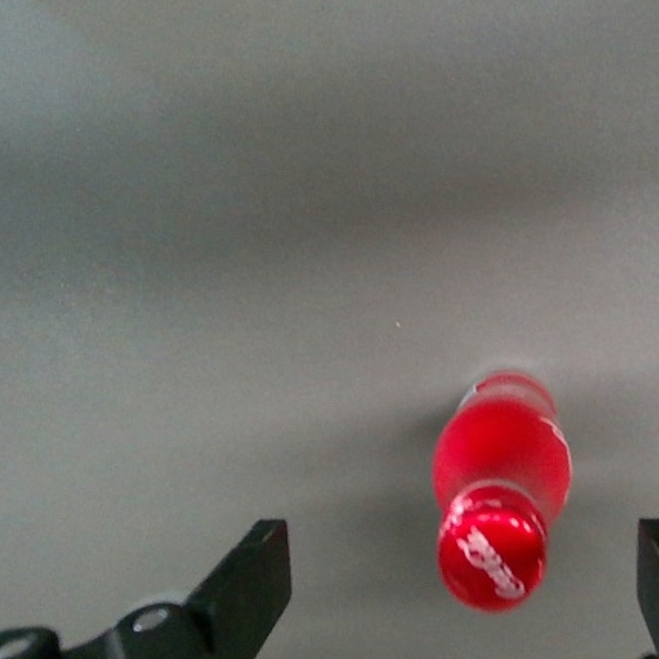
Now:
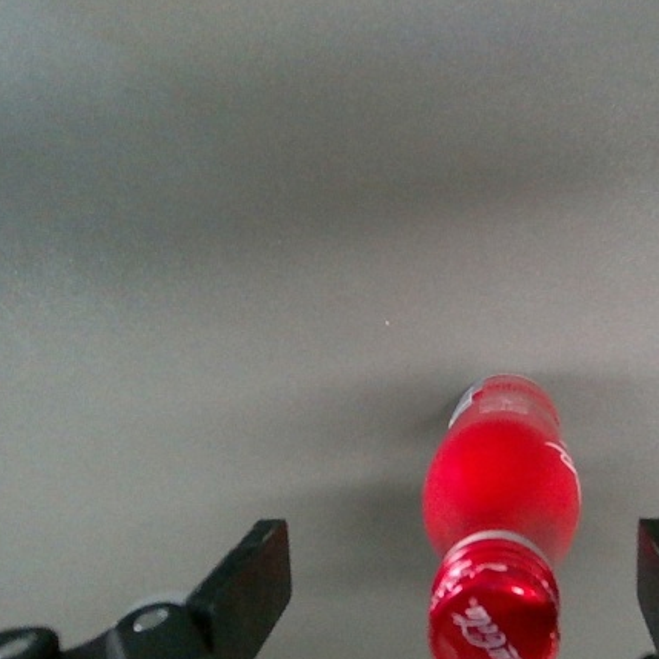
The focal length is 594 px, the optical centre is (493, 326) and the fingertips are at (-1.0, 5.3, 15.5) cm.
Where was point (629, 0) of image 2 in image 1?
[611, 28]
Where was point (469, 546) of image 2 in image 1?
[471, 490]
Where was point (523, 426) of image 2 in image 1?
[520, 404]
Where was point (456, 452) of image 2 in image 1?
[461, 426]
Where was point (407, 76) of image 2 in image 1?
[413, 100]
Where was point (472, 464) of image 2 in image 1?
[475, 433]
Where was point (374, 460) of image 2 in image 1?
[381, 467]
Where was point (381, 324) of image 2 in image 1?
[392, 326]
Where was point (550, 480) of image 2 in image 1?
[543, 447]
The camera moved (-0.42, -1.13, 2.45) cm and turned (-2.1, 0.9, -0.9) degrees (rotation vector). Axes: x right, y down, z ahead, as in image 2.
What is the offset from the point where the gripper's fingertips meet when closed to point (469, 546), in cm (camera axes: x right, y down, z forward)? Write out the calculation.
In image 1: (471, 490)
Lens distortion: small
With the camera's turn undone = (471, 490) rotated by (2.1, -0.9, 0.9) degrees = (460, 466)
Disparity in y = 466 - 546 = -80 px
Pixels from centre = 466 - 326 = 140 px
Depth = (focal length × move down - pixels from centre × move ahead) / disparity = (594 × (-1.13) - 140 × 2.45) / (-80) = (-671.22 - 343) / (-80) = -1014.22 / (-80) = 12.7 cm
Right of the camera = (x - centre x) × depth / focal length = (469 - 493) × 12.7 / 594 = -0.5 cm
Down from the camera = (y - centre y) × depth / focal length = (546 - 326) × 12.7 / 594 = 4.7 cm
Offset = (right, down, depth) - fingertips = (-0.5, 4.7, 12.7) - (-1.0, 5.3, 15.5) = (0.5, -0.6, -2.8) cm
Is that point where the fingertips would close? maybe
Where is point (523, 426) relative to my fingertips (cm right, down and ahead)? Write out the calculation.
In image 1: (520, 404)
Lens distortion: small
With the camera's turn undone = (520, 404) rotated by (2.1, -0.9, 0.9) degrees = (510, 382)
Disparity in y = 382 - 426 = -44 px
Pixels from centre = 382 - 326 = 56 px
Depth = (focal length × move down - pixels from centre × move ahead) / disparity = (594 × (-1.13) - 56 × 2.45) / (-44) = (-671.22 - 137.2) / (-44) = -808.42 / (-44) = 18.4 cm
Right of the camera = (x - centre x) × depth / focal length = (523 - 493) × 18.4 / 594 = 0.9 cm
Down from the camera = (y - centre y) × depth / focal length = (426 - 326) × 18.4 / 594 = 3.1 cm
Offset = (right, down, depth) - fingertips = (0.9, 3.1, 18.4) - (-1.0, 5.3, 15.5) = (1.9, -2.2, 2.9) cm
Is that point where the fingertips would close? no
